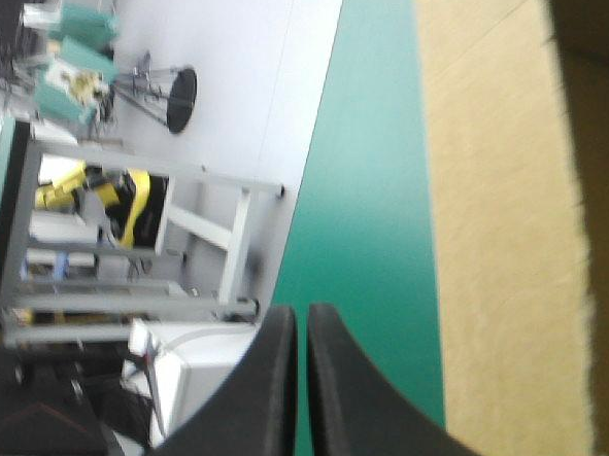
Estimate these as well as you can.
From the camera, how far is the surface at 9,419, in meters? Around 1.288 m.
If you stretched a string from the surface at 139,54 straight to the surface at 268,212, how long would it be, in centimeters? Around 306.3 cm.
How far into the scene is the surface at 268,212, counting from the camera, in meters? Around 2.479 m.
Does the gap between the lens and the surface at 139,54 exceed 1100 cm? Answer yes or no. No.
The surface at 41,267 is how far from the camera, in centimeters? Around 423.7 cm.
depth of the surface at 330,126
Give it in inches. Around 26.4 in.
